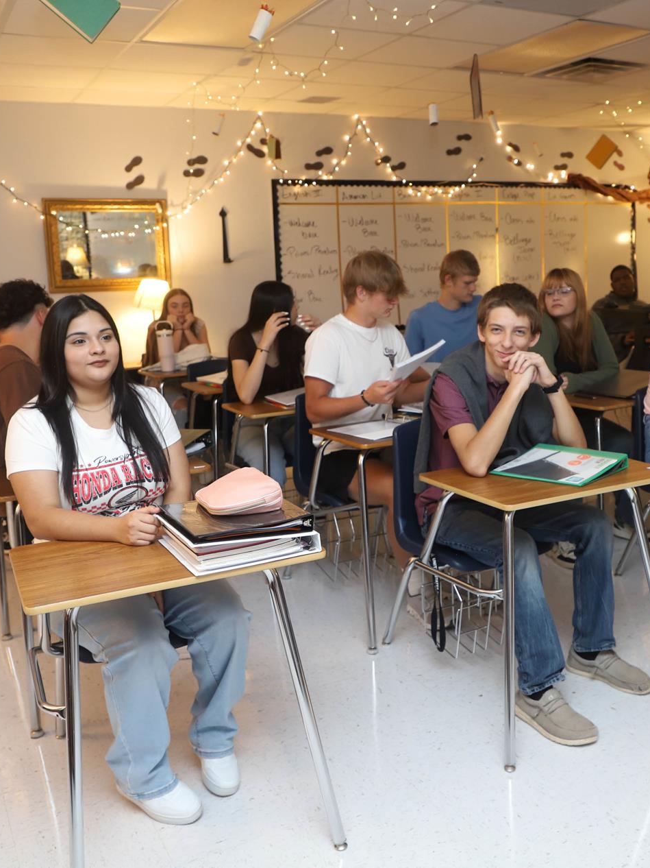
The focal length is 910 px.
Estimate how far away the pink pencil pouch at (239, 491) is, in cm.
182.9
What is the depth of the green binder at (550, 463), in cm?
237.7
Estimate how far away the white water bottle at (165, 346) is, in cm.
513.7
